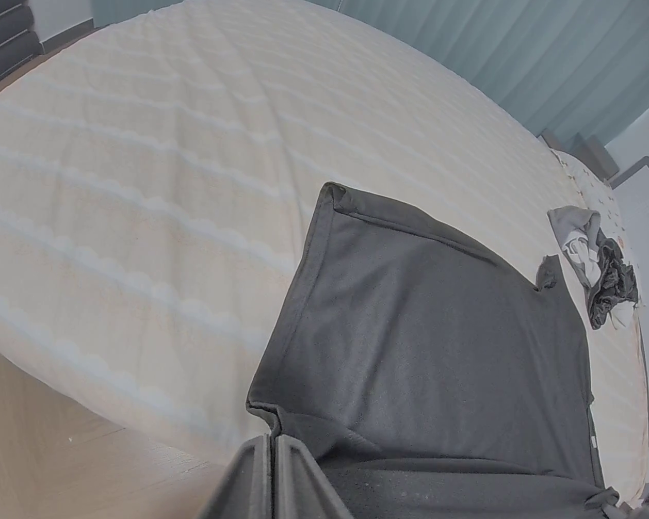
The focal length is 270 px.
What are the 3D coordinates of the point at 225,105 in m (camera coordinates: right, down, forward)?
(-0.126, -0.216, 0.332)

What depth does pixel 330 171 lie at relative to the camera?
338 millimetres

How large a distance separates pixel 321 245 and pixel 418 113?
47.2 cm

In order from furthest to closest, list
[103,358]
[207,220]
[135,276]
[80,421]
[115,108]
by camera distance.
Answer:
[80,421] > [115,108] > [207,220] > [135,276] > [103,358]

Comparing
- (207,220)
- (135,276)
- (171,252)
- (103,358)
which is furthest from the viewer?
(207,220)

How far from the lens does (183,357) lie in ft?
0.56

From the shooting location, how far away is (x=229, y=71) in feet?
1.27

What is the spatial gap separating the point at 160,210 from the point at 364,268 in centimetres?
20.6

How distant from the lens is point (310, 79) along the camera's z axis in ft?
1.50

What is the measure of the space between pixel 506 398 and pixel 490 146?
645 millimetres

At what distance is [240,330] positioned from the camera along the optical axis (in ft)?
0.66

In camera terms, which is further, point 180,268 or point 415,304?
point 415,304

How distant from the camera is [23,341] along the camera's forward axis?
123 millimetres

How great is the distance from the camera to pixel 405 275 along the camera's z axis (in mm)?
293

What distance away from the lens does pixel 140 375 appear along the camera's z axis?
0.15 metres

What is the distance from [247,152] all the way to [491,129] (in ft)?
2.74

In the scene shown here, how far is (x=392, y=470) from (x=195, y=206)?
11.36 inches

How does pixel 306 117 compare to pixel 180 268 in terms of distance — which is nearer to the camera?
pixel 180 268

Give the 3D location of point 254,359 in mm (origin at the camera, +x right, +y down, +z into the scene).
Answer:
(-53, 77, 194)

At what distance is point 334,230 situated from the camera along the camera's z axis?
28.2 centimetres

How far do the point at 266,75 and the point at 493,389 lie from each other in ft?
1.85

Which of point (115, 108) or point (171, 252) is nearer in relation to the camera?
point (171, 252)

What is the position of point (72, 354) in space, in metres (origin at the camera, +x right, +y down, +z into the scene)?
(-0.189, 0.066, 0.138)
